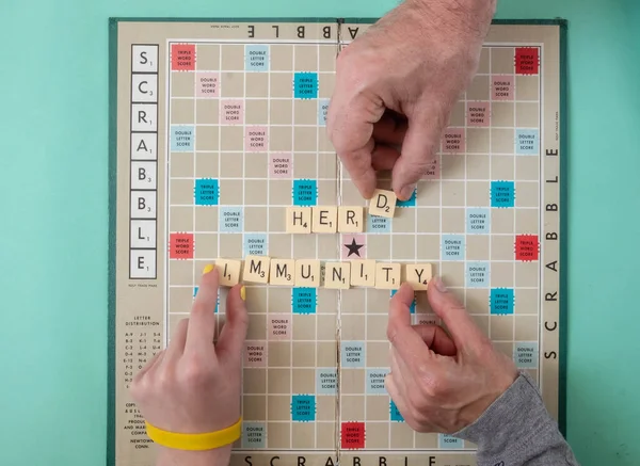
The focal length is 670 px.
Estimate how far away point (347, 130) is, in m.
0.480
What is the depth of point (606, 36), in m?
0.544
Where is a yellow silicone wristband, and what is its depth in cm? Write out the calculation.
Location: (195, 438)
Edges: (150, 438), (241, 434)
Size in the image = √((241 − 150)² + (438 − 434)²) = 91 px
Real size ≈ 6.7 cm
Depth = focal length × real size / size in the image = 670 × 6.7 / 91 = 49.3 cm
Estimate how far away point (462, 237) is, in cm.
53.7
